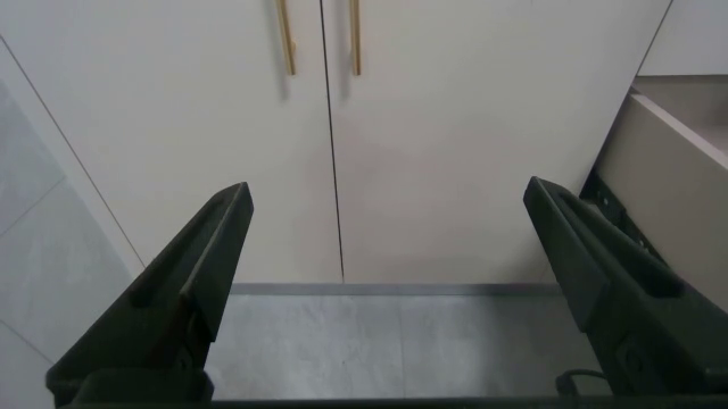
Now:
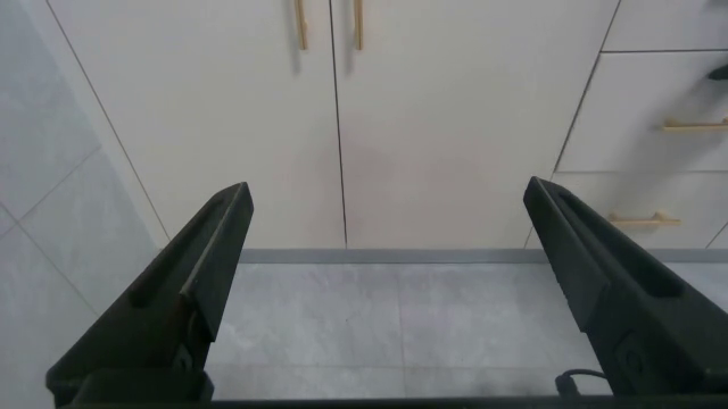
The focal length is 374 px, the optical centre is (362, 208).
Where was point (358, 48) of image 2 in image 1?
[356, 73]
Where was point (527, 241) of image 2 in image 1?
[542, 274]
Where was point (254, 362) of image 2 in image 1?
out of view
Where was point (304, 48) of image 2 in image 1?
[292, 73]
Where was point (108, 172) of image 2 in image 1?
[75, 206]
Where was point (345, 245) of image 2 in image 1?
[341, 280]
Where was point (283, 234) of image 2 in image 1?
[274, 269]
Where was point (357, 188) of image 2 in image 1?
[355, 222]
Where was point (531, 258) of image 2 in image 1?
[545, 291]
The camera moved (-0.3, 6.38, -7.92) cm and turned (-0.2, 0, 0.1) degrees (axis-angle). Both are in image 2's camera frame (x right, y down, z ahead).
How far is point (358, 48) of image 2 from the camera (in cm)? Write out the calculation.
In image 1: (356, 73)
Lens distortion: small
Without the rotation = (356, 73) rotated by (0.2, 0, -0.1) degrees = (356, 72)
Disparity in y = 72 - 48 = 24 px
Pixels from centre = 72 - 208 = -136 px
Depth = (focal length · move down - pixels from centre · move ahead) / disparity = (374 · 6.38 - (-136) · (-7.92)) / 24 = (2386.12 - 1077.12) / 24 = 1309 / 24 = 54.5 cm
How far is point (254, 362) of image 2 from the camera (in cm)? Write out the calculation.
In image 1: out of view, so can't triangulate
Estimated depth ≈ 79.6 cm
